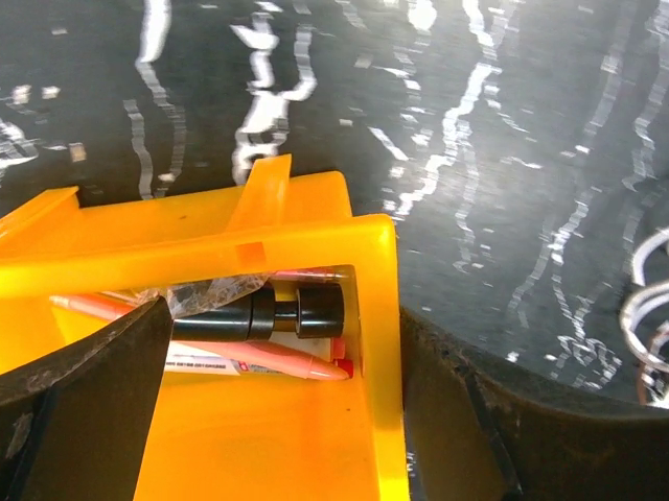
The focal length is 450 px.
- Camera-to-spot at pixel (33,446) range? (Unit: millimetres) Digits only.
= 64
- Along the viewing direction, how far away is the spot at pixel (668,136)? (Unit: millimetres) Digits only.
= 182
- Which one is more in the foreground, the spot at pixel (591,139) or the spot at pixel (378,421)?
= spot at pixel (378,421)
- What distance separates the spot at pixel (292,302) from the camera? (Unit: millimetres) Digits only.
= 191
